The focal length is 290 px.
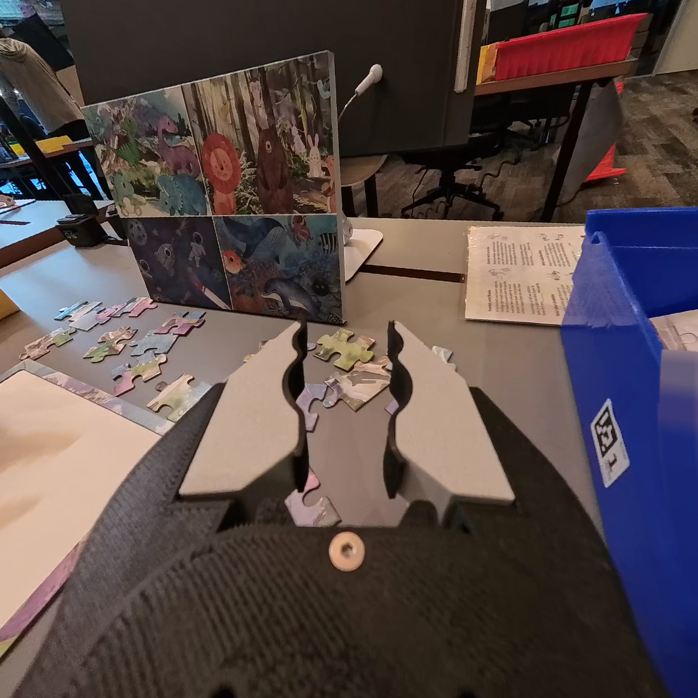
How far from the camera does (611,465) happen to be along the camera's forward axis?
157 millimetres

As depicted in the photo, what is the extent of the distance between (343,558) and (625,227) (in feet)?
0.911

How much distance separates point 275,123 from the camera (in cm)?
25.2

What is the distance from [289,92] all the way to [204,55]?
133mm

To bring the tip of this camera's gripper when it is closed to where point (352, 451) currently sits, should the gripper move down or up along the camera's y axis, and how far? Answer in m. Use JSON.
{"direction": "down", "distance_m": 0.090}

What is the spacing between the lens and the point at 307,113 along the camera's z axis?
0.238 m

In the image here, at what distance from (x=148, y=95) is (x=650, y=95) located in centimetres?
628.4

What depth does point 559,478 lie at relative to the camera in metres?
0.066

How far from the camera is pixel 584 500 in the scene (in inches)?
6.78

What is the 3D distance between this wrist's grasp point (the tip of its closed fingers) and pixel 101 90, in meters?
0.462

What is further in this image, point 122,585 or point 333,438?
point 333,438

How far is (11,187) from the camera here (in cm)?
346.3

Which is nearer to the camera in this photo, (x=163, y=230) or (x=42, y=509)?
(x=42, y=509)

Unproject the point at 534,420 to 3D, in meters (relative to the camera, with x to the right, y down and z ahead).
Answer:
(0.134, 0.052, 0.212)

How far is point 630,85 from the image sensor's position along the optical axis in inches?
168.01

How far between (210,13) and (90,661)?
1.413 ft

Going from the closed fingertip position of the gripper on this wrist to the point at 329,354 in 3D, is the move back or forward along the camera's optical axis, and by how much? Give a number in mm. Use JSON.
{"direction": "forward", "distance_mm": 138}

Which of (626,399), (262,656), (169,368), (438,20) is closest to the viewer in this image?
(262,656)

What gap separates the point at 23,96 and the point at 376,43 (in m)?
3.197

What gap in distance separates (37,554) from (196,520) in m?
0.249

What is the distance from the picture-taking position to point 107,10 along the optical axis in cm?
31.1

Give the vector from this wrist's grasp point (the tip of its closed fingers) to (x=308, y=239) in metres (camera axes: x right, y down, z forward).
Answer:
(-0.040, -0.094, 0.137)

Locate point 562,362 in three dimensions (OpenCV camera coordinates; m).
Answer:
(0.178, 0.011, 0.244)

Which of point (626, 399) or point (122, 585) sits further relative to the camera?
point (626, 399)

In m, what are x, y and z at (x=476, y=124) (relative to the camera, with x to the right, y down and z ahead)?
(0.618, -1.089, 1.421)

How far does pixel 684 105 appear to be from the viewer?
10.744 feet

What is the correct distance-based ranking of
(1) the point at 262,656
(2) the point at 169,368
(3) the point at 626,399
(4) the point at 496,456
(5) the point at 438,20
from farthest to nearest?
(2) the point at 169,368 > (5) the point at 438,20 > (3) the point at 626,399 > (4) the point at 496,456 > (1) the point at 262,656
